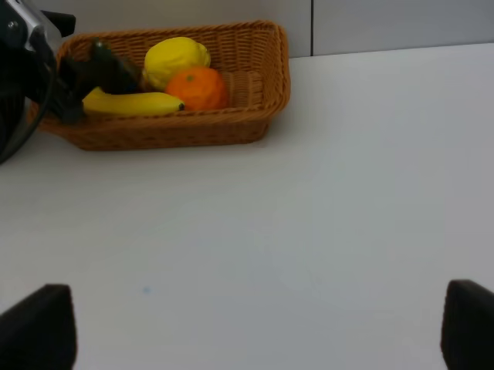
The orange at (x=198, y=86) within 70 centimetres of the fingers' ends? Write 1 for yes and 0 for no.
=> 1
